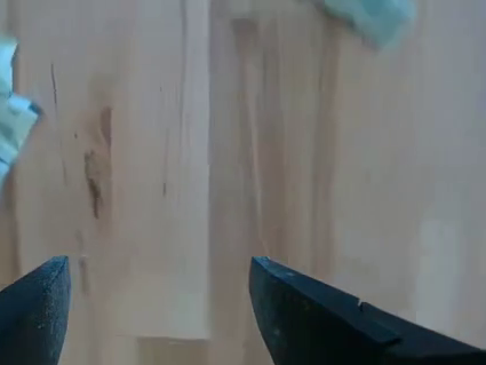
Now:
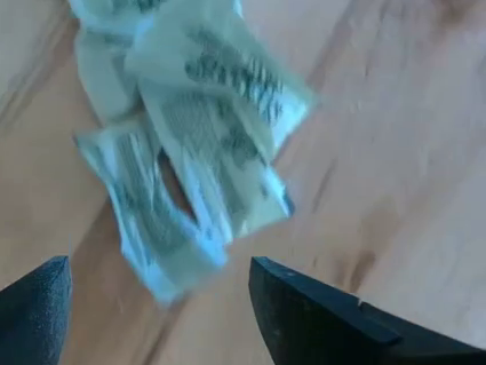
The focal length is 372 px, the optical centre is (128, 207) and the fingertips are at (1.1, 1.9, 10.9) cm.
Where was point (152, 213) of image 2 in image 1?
out of view
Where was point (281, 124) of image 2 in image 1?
out of view
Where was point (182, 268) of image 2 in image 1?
out of view
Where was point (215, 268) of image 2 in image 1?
[9, 174]
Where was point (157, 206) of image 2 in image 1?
out of view
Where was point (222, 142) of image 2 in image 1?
out of view
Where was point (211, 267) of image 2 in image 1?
[6, 175]
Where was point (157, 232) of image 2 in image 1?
out of view
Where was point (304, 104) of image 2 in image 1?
[11, 44]
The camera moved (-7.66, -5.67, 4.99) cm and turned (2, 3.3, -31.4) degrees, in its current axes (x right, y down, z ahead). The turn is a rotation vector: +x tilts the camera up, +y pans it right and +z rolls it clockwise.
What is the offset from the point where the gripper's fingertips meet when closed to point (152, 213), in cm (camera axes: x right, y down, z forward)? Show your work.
Same point in image 1: out of view, so can't triangulate
Depth by eye ~ 11.8 cm
Right of the camera = (x - centre x) * depth / focal length = (152 - 128) * 11.8 / 372 = 0.8 cm
Down from the camera = (y - centre y) * depth / focal length = (213 - 207) * 11.8 / 372 = 0.2 cm
From the fingertips = (right, down, depth) - fingertips = (0.8, 0.2, 11.8) - (1.1, 1.9, 10.9) = (-0.3, -1.7, 0.9) cm
Between the fingers? maybe
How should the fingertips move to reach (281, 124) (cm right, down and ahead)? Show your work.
Same point in image 1: out of view, so can't triangulate
Depth by eye ~ 11.9 cm
Right of the camera = (x - centre x) * depth / focal length = (281 - 128) * 11.9 / 372 = 4.9 cm
Down from the camera = (y - centre y) * depth / focal length = (124 - 207) * 11.9 / 372 = -2.7 cm
From the fingertips = (right, down, depth) - fingertips = (4.9, -2.7, 11.9) - (1.1, 1.9, 10.9) = (3.8, -4.6, 1.0) cm
Between the fingers? no
